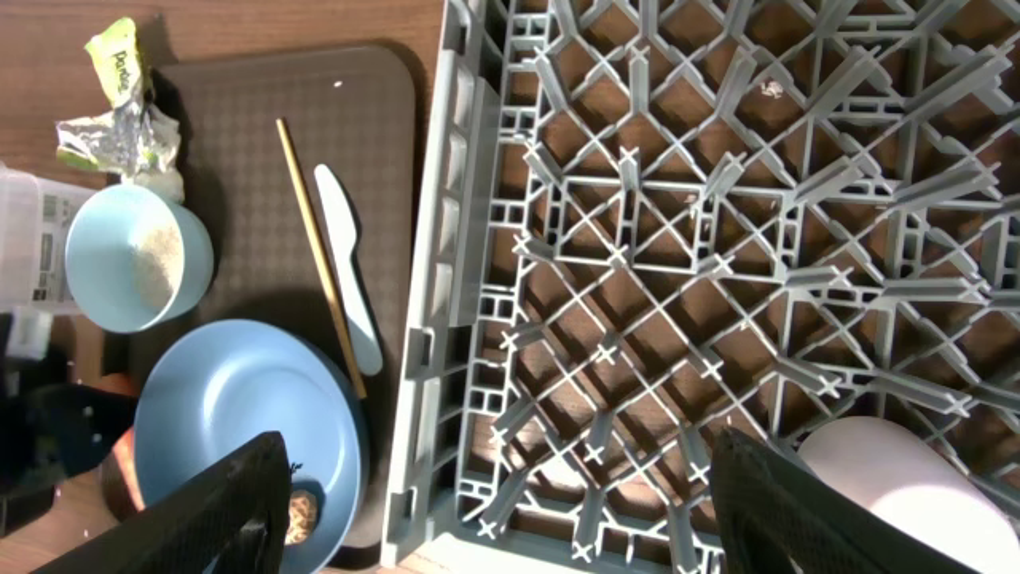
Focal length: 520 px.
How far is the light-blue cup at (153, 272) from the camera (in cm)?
43.8
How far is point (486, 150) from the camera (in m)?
0.357
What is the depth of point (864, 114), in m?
0.309
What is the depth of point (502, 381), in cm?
37.5
